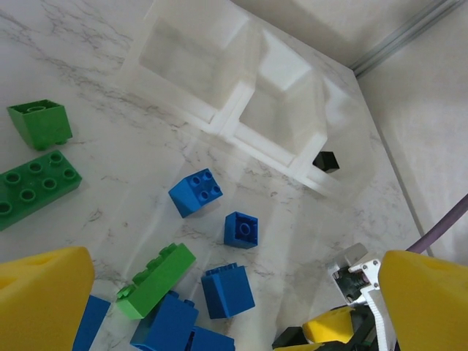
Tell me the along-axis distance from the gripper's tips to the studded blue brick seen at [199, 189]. 16.1 cm
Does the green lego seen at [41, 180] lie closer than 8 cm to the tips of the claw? nope
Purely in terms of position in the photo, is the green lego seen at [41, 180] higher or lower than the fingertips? higher
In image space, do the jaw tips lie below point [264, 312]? nope
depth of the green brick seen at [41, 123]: 22.5 cm
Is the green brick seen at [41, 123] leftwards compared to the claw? yep
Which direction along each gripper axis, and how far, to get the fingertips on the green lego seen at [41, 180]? 14.7 cm to the left, then 3.7 cm down, then 11.2 cm forward
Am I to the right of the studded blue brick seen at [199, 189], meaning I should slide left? yep
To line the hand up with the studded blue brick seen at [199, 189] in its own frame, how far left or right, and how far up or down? 3.6 cm to the left, then 7.5 cm down
